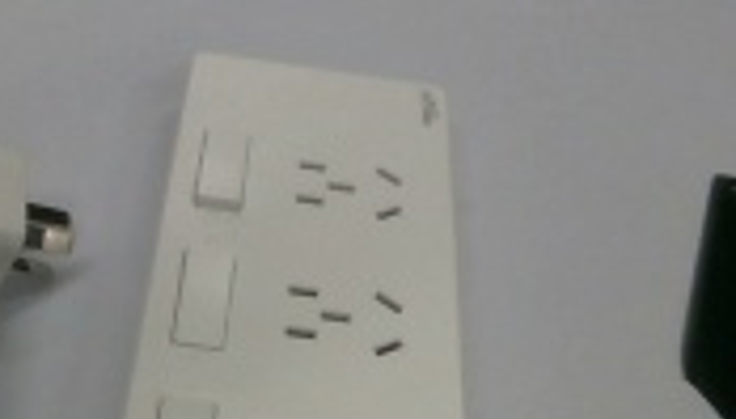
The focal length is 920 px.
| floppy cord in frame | False |
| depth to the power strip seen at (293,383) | 9.3 inches |
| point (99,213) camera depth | 11.1 inches |
